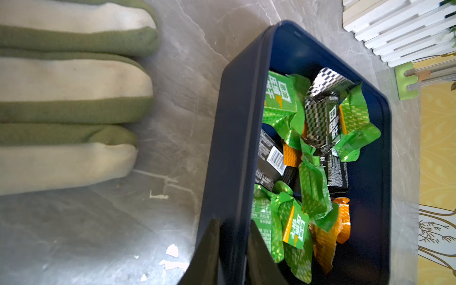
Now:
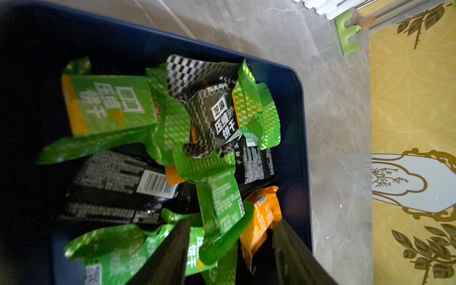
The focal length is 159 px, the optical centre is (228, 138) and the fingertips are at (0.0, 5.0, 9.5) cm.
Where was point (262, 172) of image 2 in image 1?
[341, 180]
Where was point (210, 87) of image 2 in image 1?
[330, 97]
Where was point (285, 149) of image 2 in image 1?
[359, 167]
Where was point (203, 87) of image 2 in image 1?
[328, 95]
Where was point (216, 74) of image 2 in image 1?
[340, 88]
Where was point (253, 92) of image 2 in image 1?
[363, 107]
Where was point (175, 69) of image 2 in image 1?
[322, 77]
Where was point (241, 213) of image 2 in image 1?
[330, 207]
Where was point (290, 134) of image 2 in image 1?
[366, 155]
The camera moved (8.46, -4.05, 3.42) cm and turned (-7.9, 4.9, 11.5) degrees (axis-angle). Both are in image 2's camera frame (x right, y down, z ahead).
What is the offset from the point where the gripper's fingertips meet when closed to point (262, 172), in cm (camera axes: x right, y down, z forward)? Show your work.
Match in image 1: (341, 180)
Lens distortion: small
Corrected for the turn = (341, 180) rotated by (7.9, -4.9, -11.5) degrees = (324, 136)
Shift in x = 324 - 262 = 62 px
Pixels from centre = 324 - 228 = 96 px
Depth = (focal length · move right - pixels from centre · move ahead) / shift = (159 · 8.46 - 96 · 3.42) / 62 = (1345.14 - 328.32) / 62 = 1016.82 / 62 = 16.4 cm
Right of the camera ≈ 3.5 cm
Down from the camera ≈ 3.3 cm
Offset = (right, down, depth) - fingertips = (3.5, 3.3, 16.4) - (0.0, 5.0, 9.5) = (3.5, -1.7, 6.9) cm
Between the fingers? no
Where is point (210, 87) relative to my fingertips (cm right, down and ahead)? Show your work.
Match in image 1: (330, 97)
Lens distortion: small
Corrected for the turn = (330, 97) rotated by (7.9, -4.9, -11.5) degrees = (304, 57)
Shift in x = 304 - 210 = 94 px
Pixels from centre = 304 - 228 = 76 px
Depth = (focal length · move right - pixels from centre · move ahead) / shift = (159 · 8.46 - 76 · 3.42) / 94 = (1345.14 - 259.92) / 94 = 1085.22 / 94 = 11.5 cm
Right of the camera ≈ -1.4 cm
Down from the camera ≈ -3.4 cm
Offset = (right, down, depth) - fingertips = (-1.4, -3.4, 11.5) - (0.0, 5.0, 9.5) = (-1.4, -8.4, 2.0) cm
Between the fingers? no
